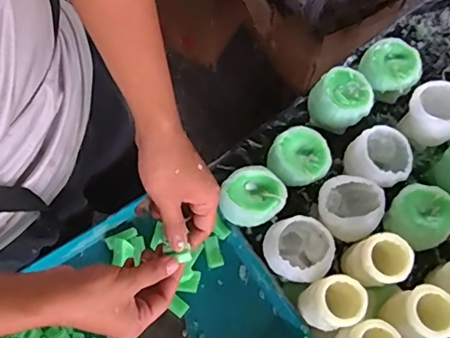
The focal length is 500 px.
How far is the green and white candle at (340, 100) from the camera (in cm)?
65.6
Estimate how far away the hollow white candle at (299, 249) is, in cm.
58.1
